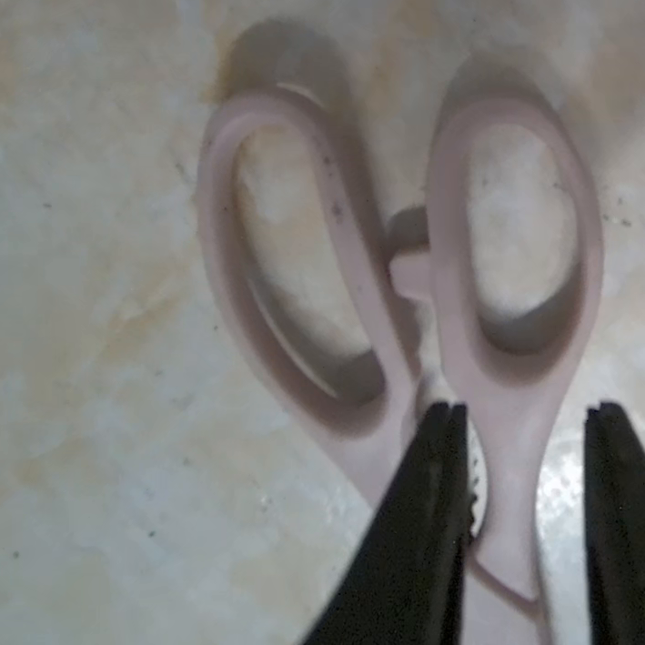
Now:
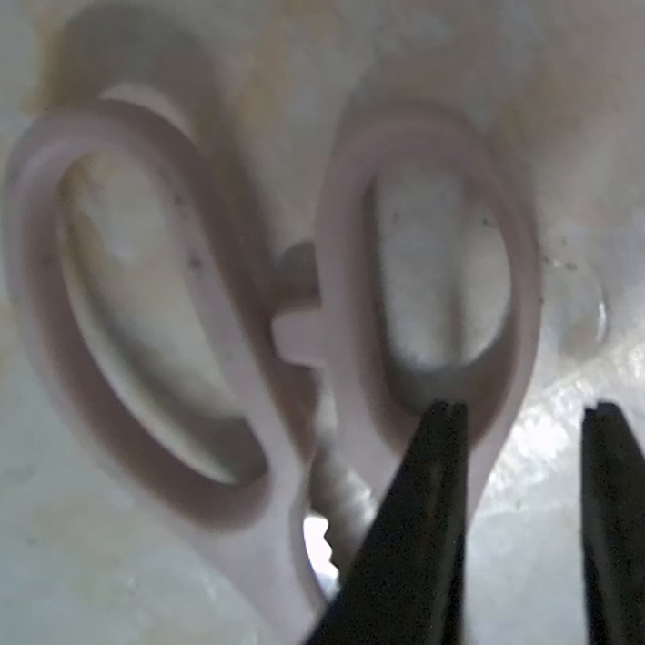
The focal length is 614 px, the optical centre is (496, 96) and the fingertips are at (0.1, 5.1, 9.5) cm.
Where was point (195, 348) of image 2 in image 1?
[328, 290]
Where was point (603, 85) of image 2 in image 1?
out of view
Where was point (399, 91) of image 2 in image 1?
[488, 79]
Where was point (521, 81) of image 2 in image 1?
[584, 69]
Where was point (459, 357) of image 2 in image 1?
[536, 300]
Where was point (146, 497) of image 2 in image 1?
[290, 407]
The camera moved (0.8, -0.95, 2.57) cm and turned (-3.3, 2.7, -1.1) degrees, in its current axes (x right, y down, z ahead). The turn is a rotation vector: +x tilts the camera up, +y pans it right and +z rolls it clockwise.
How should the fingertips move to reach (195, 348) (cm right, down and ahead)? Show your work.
In image 1: (328, 290)
Lens distortion: small
Without the rotation = (328, 290) rotated by (3.3, -2.7, 1.1) degrees = (296, 251)
Shift in x = 296 − 195 = 101 px
Pixels from centre = 296 − 496 = -200 px
Depth = (focal length × move right − pixels from centre × move ahead) ÷ shift = (614 × 0.8 − (-200) × 2.57) ÷ 101 = (491.2 − (-514)) ÷ 101 = 1005.2 ÷ 101 = 10.0 cm
Right of the camera ≈ -4.9 cm
Down from the camera ≈ 3.8 cm
Offset = (right, down, depth) − fingertips = (-4.9, 3.8, 10.0) − (0.1, 5.1, 9.5) = (-5.0, -1.3, 0.5) cm
Between the fingers? maybe
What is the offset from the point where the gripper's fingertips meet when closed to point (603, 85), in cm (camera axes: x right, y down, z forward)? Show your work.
In image 1: out of view, so can't triangulate
Depth ≈ 9.7 cm
Right of the camera = (x − centre x) × depth ÷ focal length = (603 − 496) × 9.7 ÷ 614 = 1.7 cm
Down from the camera = (y − centre y) × depth ÷ focal length = (85 − 96) × 9.7 ÷ 614 = -0.2 cm
Offset = (right, down, depth) − fingertips = (1.7, -0.2, 9.7) − (0.1, 5.1, 9.5) = (1.6, -5.3, 0.2) cm
Between the fingers? no
